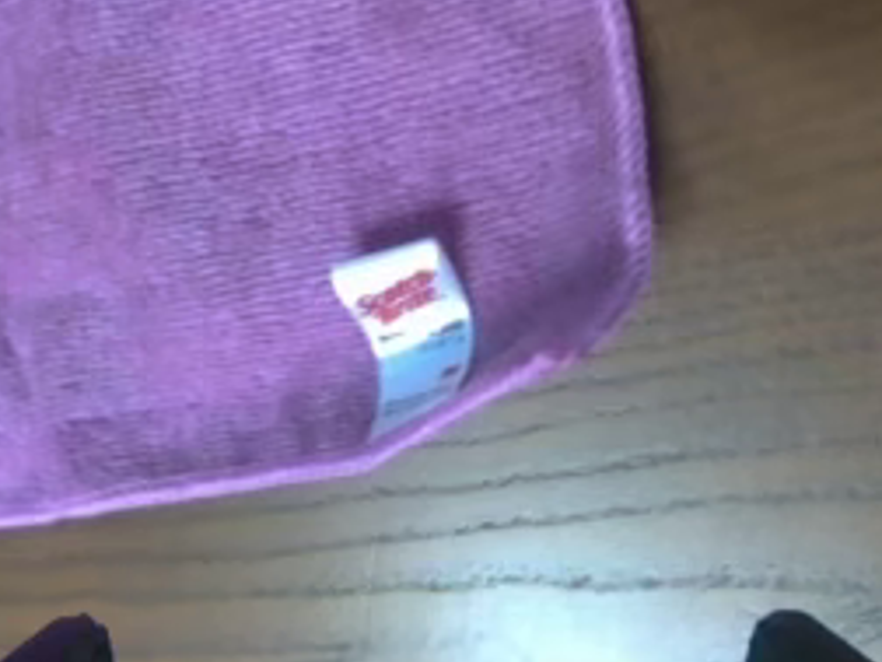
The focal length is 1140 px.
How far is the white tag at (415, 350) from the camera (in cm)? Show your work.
True span ≈ 3.1 cm
Endpoints: (389, 249), (431, 408)
Span in the image = √((431 - 389)² + (408 - 249)²) = 164 px
Depth = focal length · true span / span in the image = 1140 · 3.1 / 164 = 21.5 cm
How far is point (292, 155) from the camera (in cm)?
21.7
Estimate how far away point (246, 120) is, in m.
0.218
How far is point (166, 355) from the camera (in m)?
0.234
